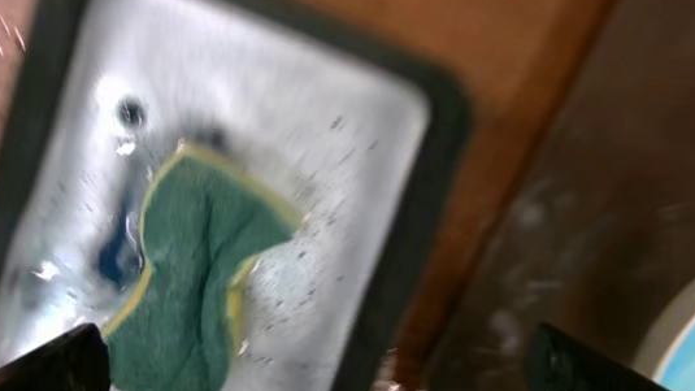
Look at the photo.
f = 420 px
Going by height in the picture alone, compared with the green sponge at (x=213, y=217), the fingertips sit lower.
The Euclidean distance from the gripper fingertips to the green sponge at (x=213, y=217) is 106 mm.
